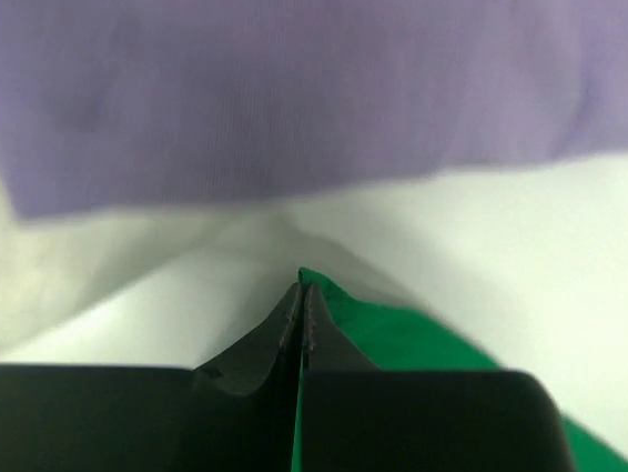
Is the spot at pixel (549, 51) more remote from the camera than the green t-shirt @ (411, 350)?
No
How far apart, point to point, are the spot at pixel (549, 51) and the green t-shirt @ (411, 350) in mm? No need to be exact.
Around 120 mm.
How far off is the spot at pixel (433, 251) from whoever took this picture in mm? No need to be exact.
I'd say 175 mm.
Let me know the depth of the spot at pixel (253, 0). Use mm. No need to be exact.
Depth: 83 mm.
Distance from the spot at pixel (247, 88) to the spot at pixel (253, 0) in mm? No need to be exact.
I'd say 16 mm.
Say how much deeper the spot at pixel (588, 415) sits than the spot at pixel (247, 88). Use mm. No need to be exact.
147 mm.
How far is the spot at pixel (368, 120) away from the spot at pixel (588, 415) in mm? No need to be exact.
Around 231 mm.
